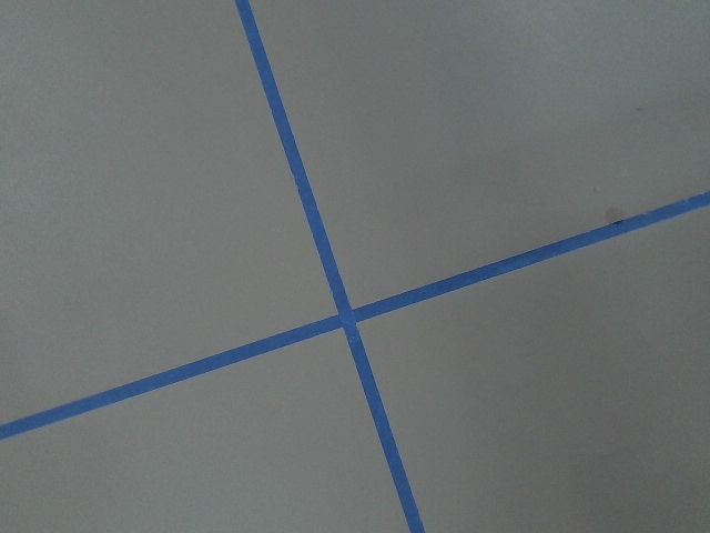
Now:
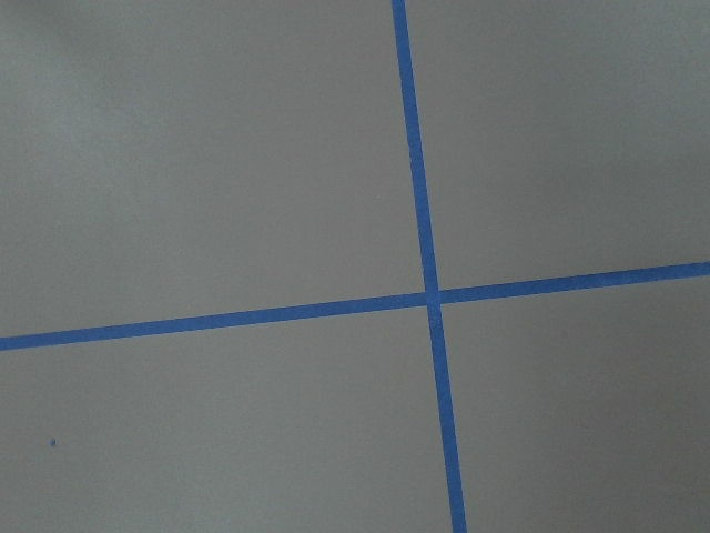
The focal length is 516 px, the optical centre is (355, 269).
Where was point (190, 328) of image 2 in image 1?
[105, 403]
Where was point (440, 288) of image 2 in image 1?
[353, 307]
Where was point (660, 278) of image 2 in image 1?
[554, 254]
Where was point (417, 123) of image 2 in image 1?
[297, 149]
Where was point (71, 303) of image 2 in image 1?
out of view
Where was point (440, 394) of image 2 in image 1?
[374, 411]
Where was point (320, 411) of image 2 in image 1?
[258, 456]
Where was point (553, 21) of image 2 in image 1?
[407, 28]
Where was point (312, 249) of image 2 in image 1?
[216, 295]
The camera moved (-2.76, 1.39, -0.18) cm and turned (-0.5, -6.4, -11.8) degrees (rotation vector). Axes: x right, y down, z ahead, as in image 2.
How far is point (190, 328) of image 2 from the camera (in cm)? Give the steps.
Same point in image 1: (105, 403)
Lens distortion: small
Corrected for the turn = (105, 403) rotated by (0.5, 6.4, 11.8) degrees = (153, 346)
Parallax in x = 153 - 190 = -37 px
Pixels from centre = 153 - 355 = -202 px
Depth = (focal length × move right - pixels from centre × move ahead) / parallax = (516 × (-2.76) - (-202) × (-0.18)) / (-37) = (-1424.16 - 36.36) / (-37) = -1460.52 / (-37) = 39.5 cm
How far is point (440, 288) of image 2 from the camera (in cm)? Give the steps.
Same point in image 1: (353, 307)
Lens distortion: small
Corrected for the turn = (353, 307) rotated by (0.5, 6.4, 11.8) degrees = (403, 307)
Parallax in x = 403 - 440 = -37 px
Pixels from centre = 403 - 355 = 48 px
Depth = (focal length × move right - pixels from centre × move ahead) / parallax = (516 × (-2.76) - 48 × (-0.18)) / (-37) = (-1424.16 - (-8.64)) / (-37) = -1415.52 / (-37) = 38.3 cm
